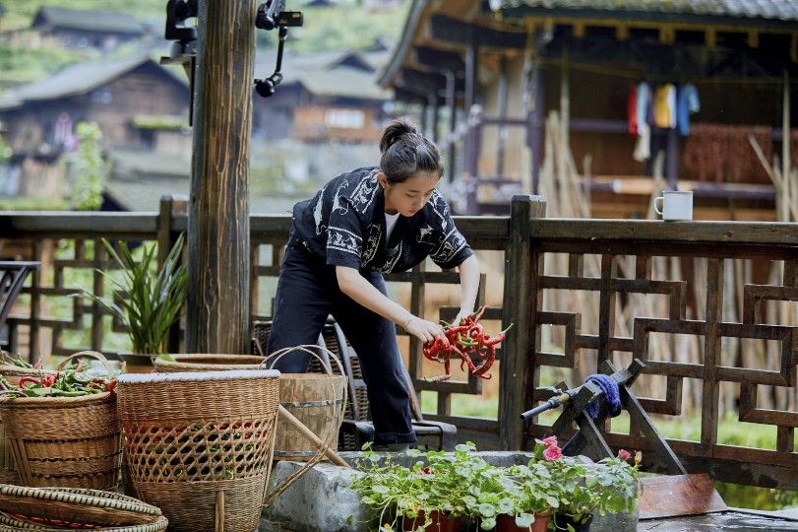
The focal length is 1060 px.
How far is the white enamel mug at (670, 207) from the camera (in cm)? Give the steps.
Endpoints: (652, 205), (693, 205)
Physical size ≈ 18.2 cm
Apparent size = 693 - 652 = 41 px
Distance = focal length * physical size / apparent size = 1060 * 18.2 / 41 = 470.5 cm
